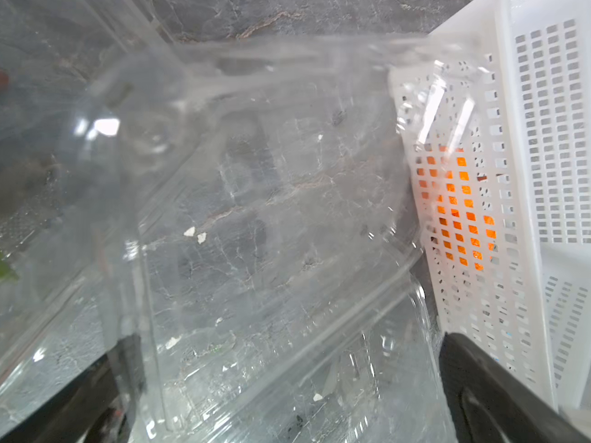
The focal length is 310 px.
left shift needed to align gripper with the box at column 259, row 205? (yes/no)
yes
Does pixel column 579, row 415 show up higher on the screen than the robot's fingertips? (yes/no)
No.
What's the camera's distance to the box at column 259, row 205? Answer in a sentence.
That's 19.1 centimeters.
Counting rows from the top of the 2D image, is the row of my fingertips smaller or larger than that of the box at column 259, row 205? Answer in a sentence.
The row number is larger for the fingertips.
